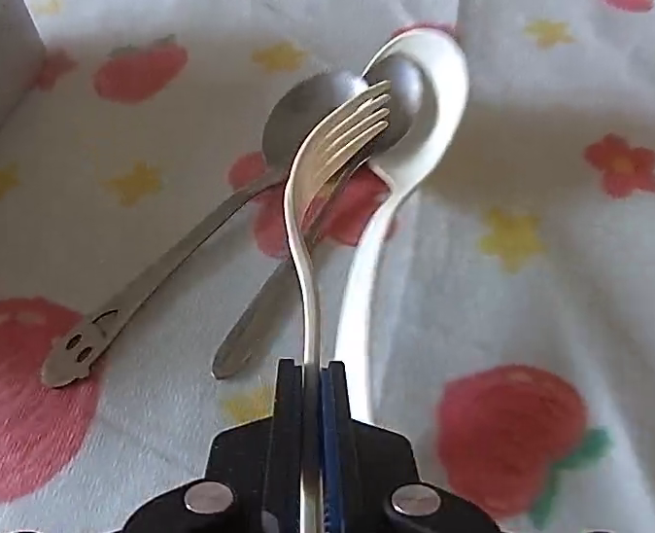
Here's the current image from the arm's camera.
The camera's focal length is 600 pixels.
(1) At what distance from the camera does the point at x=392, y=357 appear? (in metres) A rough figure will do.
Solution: 0.19 metres
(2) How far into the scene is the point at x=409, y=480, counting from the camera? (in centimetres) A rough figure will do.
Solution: 9 centimetres
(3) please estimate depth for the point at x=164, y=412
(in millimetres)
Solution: 181 millimetres
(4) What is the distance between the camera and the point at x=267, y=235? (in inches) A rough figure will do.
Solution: 9 inches
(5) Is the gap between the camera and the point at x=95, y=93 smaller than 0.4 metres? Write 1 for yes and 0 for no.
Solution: 1
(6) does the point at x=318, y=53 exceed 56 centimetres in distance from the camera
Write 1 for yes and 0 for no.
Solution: 0
